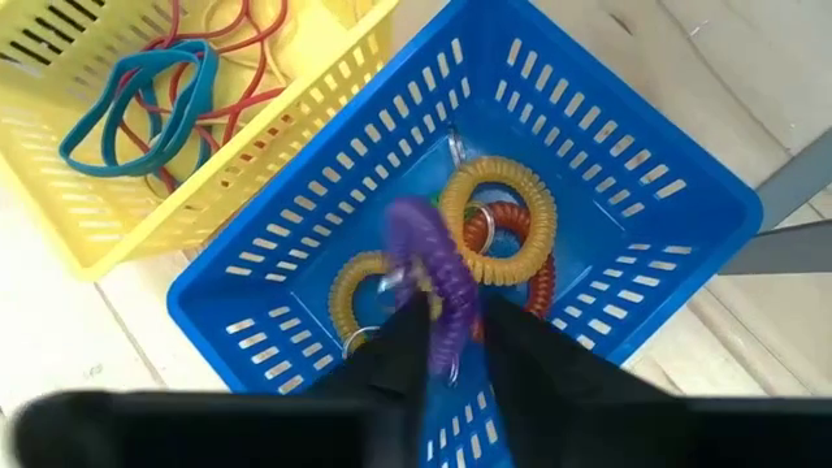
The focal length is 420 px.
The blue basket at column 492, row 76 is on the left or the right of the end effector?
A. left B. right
B

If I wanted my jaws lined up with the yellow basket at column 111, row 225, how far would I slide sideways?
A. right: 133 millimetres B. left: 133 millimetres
B

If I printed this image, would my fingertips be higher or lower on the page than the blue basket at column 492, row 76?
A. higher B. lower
B

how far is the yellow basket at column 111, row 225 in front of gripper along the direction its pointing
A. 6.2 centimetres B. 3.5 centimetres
A

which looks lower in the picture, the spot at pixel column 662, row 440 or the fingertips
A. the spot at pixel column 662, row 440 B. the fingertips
A

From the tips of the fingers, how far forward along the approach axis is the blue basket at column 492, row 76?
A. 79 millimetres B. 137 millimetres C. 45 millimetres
A

